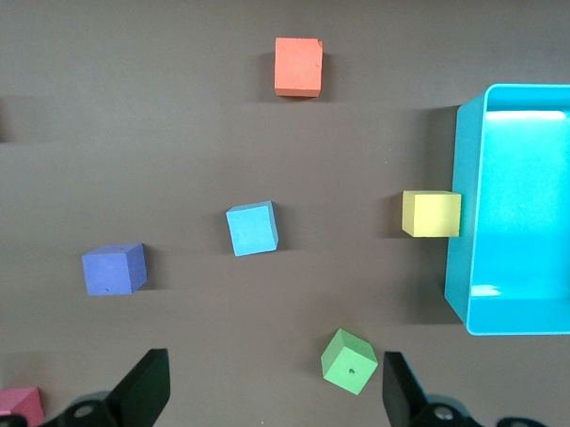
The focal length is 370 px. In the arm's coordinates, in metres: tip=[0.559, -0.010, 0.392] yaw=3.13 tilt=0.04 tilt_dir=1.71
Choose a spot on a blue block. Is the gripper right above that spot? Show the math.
Blue block: pixel (114, 267)
Spot straight below the gripper: (292, 226)
Gap right in the picture ~ -0.245 m
Gap up in the picture ~ -0.046 m
Picture right, in the arm's axes = (cos(yaw), sin(yaw)) = (cos(3.13), sin(3.13)) = (-1.000, 0.012)
Picture up, in the arm's axes = (-sin(yaw), cos(yaw)) = (-0.012, -1.000)
Move = gap right * picture right + gap up * picture up = -0.245 * (-1.000, 0.012) + (-0.046) * (-0.012, -1.000) = (0.246, 0.043) m
Target = tip + move = (0.559, -0.010) + (0.246, 0.043) = (0.805, 0.033) m
Distance to move = sqrt(0.246**2 + 0.043**2) = 0.250 m
Lined up (within 0.02 m)? 0.250 >= 0.02, so no
